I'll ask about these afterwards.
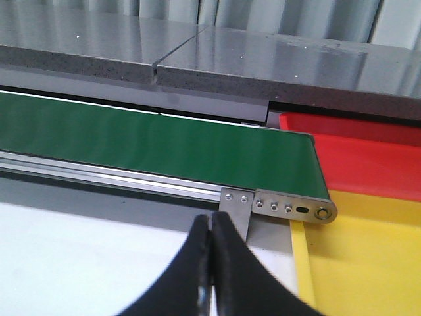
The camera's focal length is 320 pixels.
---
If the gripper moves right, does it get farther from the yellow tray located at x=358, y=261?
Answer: No
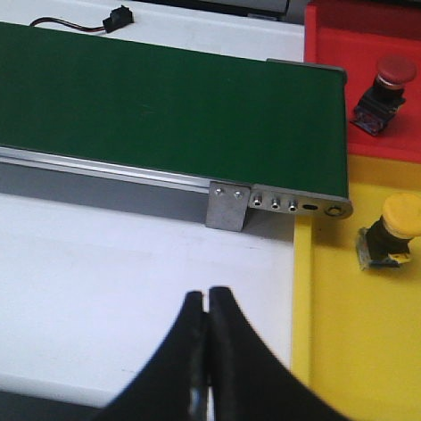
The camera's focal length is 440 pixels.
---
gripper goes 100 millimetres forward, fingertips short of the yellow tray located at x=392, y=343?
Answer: Yes
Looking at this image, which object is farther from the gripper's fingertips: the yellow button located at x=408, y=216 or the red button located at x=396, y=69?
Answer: The red button
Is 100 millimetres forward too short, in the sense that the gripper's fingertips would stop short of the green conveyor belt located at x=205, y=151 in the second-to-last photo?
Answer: Yes
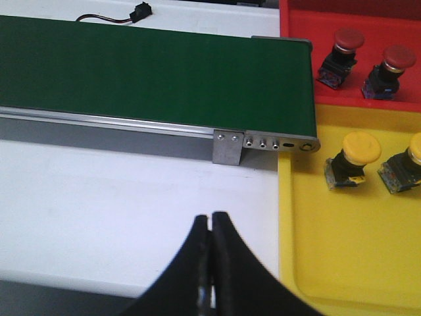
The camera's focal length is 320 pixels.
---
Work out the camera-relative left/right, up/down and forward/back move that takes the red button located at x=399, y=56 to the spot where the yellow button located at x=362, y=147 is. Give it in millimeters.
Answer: Left: 77 millimetres, then down: 111 millimetres, then back: 69 millimetres
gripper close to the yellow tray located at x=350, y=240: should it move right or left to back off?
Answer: Left
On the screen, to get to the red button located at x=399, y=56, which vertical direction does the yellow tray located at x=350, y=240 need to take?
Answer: Up
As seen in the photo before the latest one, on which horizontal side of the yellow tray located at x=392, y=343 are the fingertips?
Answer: Left
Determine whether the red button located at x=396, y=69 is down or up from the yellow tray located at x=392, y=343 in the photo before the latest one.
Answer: Up
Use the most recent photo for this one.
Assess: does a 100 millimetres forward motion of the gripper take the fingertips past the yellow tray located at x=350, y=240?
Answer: No
